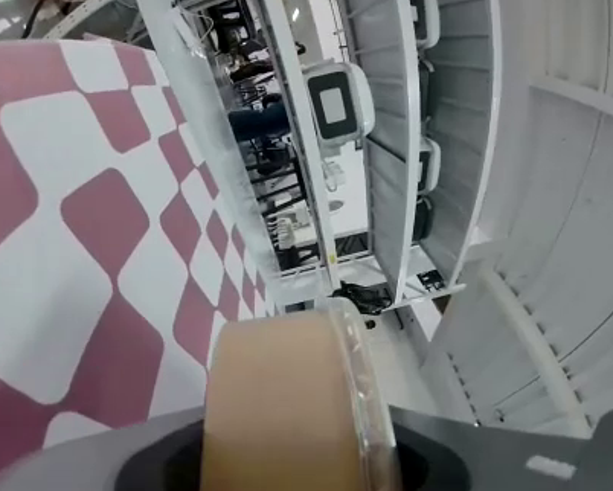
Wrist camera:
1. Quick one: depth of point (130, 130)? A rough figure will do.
It's roughly 21 centimeters from the lens.
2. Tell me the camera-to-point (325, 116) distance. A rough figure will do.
The depth is 91 centimeters.
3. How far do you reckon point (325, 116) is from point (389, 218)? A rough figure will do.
Around 85 centimeters, point to point.
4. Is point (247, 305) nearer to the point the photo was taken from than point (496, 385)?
yes
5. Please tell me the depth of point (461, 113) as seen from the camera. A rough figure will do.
Roughly 116 centimeters.
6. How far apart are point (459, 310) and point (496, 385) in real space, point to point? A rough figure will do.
About 127 centimeters apart.
